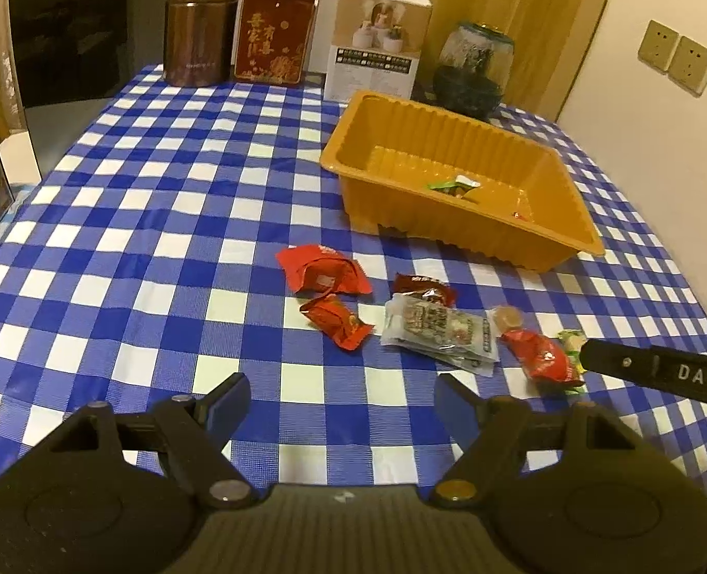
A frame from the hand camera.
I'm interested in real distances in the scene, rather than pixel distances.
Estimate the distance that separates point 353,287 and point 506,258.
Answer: 169 mm
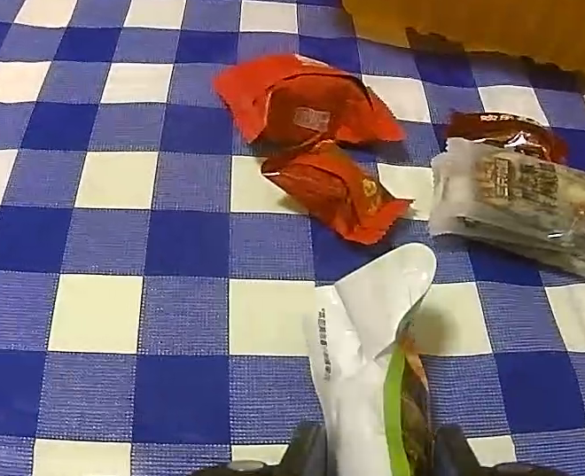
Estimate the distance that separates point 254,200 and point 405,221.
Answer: 55 mm
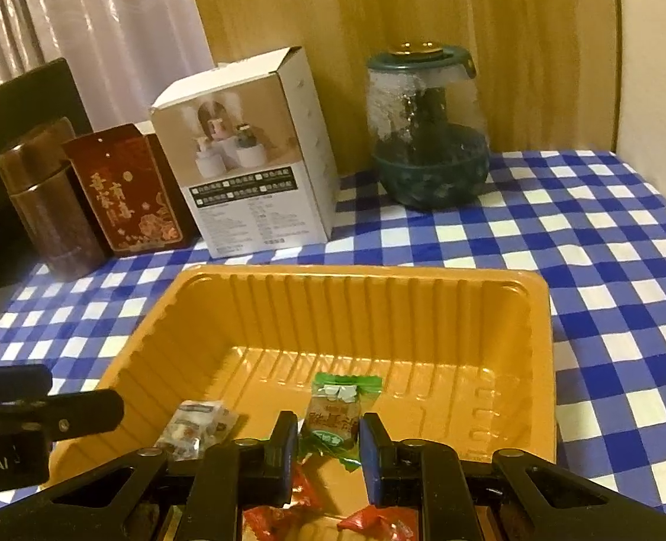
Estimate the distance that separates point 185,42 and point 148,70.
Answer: 153 mm
